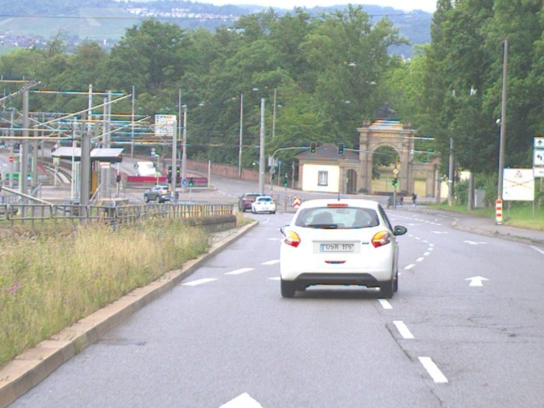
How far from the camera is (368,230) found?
3201cm

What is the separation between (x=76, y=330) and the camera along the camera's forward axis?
21597 mm

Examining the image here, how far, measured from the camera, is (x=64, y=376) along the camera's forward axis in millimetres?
18299

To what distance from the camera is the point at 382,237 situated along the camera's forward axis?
32.0 m

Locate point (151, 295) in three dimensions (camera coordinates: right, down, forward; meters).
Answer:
(-1.57, 1.18, 29.02)

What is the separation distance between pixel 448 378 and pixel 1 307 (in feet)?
13.1

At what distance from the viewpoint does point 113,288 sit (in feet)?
87.0

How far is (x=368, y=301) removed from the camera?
30.2 m

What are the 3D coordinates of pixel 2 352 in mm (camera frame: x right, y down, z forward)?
(-2060, 1130, 17145)

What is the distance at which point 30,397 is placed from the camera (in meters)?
16.5

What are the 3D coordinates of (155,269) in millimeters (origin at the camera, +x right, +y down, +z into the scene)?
(-1752, 984, 33790)

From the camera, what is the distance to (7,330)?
17457mm

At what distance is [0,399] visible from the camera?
49.1ft

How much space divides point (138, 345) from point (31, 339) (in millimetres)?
2561
